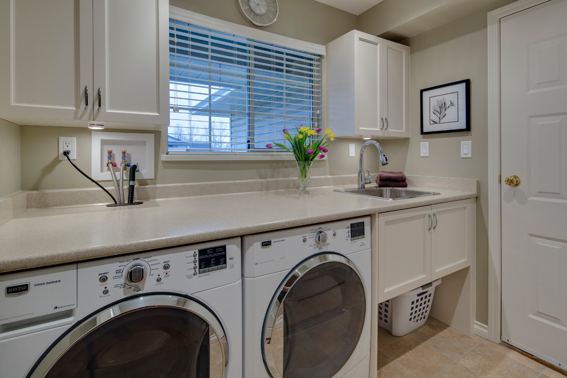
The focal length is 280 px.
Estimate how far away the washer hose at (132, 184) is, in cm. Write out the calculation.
Edges: (133, 164), (130, 203)
Actual size: about 21.2 cm
Apparent size = sqrt((133 - 130)^2 + (203 - 164)^2) = 39 px
Distance from the camera = focal length * actual size / apparent size = 280 * 21.2 / 39 = 152.2 cm
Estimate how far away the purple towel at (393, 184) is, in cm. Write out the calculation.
Edges: (376, 184), (407, 184)
Actual size: about 25.1 cm
Apparent size = 407 - 376 = 31 px
Distance from the camera = focal length * actual size / apparent size = 280 * 25.1 / 31 = 226.7 cm
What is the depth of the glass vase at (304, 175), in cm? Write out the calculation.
Edges: (304, 161), (304, 193)
Actual size: about 22.4 cm
Apparent size = 193 - 161 = 32 px
Distance from the camera = focal length * actual size / apparent size = 280 * 22.4 / 32 = 196.0 cm
